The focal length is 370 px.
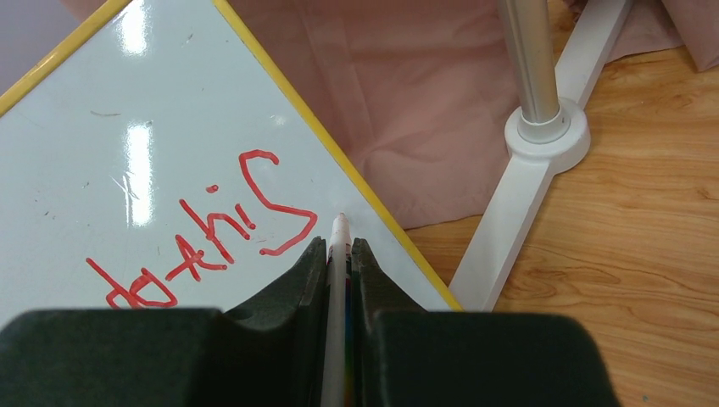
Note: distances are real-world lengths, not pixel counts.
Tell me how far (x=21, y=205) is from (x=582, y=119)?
1.138 feet

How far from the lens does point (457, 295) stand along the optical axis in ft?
0.845

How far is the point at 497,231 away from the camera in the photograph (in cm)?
26.3

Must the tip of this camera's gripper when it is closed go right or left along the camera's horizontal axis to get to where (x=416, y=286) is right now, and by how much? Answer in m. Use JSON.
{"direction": "right", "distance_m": 0.042}

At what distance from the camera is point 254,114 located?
18.0 cm

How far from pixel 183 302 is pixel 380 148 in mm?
221

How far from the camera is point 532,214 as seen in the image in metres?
0.264

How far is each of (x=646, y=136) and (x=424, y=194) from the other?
6.57 inches

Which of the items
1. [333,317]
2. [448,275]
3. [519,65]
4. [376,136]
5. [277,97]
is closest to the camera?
[333,317]

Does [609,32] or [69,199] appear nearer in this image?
[69,199]

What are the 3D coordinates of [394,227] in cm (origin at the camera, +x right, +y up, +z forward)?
(2.1, -1.5, 20.3)

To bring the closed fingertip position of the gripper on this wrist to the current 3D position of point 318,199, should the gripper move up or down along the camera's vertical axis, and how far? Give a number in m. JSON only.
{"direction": "up", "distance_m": 0.020}

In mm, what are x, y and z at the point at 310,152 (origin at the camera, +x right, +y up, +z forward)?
(-23, 25, 187)

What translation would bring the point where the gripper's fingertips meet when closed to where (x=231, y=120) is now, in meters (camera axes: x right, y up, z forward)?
(-0.056, 0.059, 0.031)

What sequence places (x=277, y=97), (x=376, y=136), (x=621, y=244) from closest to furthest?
(x=277, y=97) < (x=621, y=244) < (x=376, y=136)

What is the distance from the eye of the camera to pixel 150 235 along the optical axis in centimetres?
19.4

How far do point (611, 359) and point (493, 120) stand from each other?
0.628 ft

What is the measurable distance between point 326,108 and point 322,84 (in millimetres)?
22

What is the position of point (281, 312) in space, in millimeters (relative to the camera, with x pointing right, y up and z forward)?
(-16, -24, 77)

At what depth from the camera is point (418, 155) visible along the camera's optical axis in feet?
1.068

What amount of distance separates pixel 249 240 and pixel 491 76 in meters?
0.263

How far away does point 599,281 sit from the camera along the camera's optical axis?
0.237 meters

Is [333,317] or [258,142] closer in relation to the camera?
[333,317]

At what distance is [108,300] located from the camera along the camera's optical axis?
203 millimetres

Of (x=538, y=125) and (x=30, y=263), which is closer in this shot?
(x=30, y=263)

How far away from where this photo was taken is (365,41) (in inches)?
12.02

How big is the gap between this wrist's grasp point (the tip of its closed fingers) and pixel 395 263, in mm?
68
